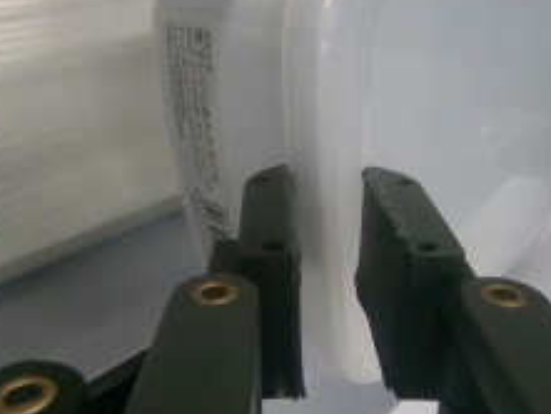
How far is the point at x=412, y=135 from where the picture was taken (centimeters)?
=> 13.9 centimeters
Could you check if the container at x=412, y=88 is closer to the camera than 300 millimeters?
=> Yes
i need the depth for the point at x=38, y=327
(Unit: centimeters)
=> 16.1 centimeters
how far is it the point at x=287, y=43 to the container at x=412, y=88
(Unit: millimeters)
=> 44 millimeters
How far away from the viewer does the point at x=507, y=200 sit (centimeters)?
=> 17.7 centimeters
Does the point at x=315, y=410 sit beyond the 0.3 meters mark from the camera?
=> No
